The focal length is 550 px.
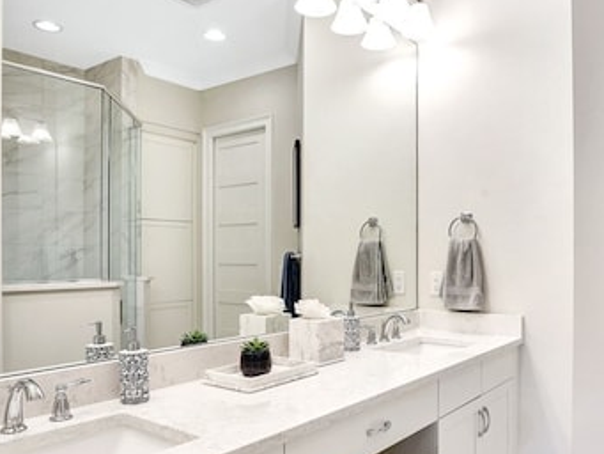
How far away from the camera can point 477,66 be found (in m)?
2.51

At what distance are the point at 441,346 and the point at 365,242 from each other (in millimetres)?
566

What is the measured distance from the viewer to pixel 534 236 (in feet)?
7.46

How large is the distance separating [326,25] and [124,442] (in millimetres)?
1715

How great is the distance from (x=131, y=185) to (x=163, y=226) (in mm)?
152

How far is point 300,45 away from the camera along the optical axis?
2167 millimetres

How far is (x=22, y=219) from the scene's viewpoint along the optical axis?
135cm

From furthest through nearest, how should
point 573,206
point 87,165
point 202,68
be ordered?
point 573,206
point 202,68
point 87,165

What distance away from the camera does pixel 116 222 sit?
155cm

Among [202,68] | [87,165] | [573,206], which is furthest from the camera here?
[573,206]

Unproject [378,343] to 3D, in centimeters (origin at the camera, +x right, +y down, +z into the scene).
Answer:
(32, 49, 228)

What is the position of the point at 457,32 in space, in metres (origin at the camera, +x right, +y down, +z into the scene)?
(0.74, -0.92, 2.60)

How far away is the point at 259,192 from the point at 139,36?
59cm

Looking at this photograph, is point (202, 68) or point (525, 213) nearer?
point (202, 68)

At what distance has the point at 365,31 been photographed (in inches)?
96.8

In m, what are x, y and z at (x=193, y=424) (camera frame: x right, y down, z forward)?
(-0.23, 0.44, 1.25)

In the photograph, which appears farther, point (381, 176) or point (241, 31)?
point (381, 176)

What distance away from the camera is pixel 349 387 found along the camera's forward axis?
5.08ft

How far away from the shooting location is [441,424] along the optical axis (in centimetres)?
175

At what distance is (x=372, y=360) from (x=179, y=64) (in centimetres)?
115

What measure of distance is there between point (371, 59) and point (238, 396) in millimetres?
1664

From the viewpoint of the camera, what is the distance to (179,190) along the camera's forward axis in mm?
1733

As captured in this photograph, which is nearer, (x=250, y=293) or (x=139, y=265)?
(x=139, y=265)
